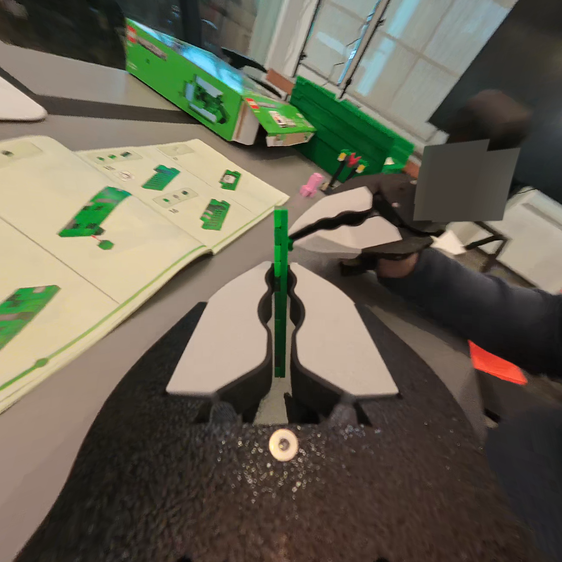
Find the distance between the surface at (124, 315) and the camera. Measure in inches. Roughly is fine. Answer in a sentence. In this image, the depth of the surface at (124, 315) is roughly 6 inches.
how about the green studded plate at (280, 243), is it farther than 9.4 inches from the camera Nope
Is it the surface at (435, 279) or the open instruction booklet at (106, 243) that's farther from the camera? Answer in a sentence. Comparing the surface at (435, 279) with the open instruction booklet at (106, 243), the object at greater depth is the surface at (435, 279).
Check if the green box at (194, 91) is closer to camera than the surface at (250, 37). Yep
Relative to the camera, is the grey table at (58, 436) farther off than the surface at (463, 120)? Nope
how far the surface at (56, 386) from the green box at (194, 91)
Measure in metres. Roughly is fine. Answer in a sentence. Taking depth into account, the surface at (56, 386) and the green box at (194, 91) are 0.49 metres apart.
